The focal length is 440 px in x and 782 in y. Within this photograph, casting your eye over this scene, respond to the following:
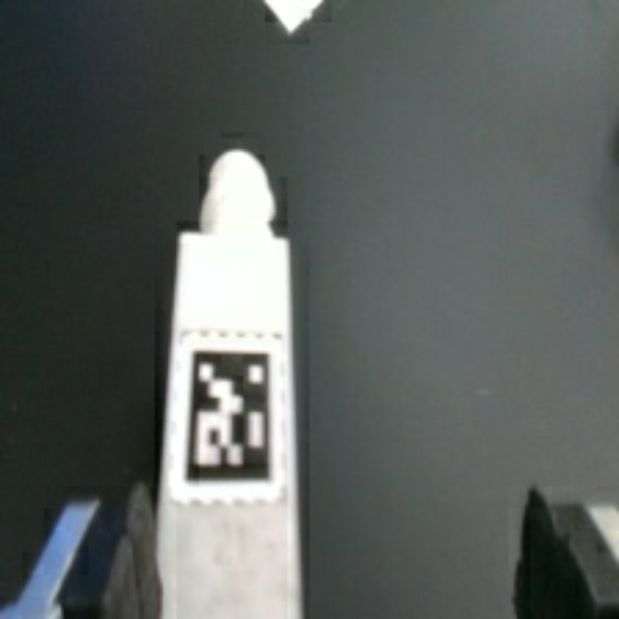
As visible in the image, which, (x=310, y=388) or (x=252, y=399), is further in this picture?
(x=310, y=388)

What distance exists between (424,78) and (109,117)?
0.139 meters

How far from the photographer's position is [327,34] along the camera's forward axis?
0.210m

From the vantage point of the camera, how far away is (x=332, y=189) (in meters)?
0.176

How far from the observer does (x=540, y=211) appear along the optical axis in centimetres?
18.5

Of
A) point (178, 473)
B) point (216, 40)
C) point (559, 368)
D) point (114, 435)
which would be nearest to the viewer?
point (178, 473)

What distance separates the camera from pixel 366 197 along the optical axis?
0.176 metres

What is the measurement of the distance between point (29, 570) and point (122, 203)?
0.250ft

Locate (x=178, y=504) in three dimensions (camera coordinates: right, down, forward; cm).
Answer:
(-3.1, 2.5, 9.9)

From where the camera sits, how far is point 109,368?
13.9 cm

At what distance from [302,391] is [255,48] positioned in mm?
103

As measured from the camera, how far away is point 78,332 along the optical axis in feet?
0.465

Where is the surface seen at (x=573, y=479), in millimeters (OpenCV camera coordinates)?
(85, 32, 144)

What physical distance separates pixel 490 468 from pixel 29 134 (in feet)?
0.596

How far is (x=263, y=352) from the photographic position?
0.114 m

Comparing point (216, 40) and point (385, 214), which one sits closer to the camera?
point (385, 214)

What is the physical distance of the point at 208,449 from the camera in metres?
0.104

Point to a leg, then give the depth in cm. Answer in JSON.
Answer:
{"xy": [233, 415], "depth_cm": 10.7}
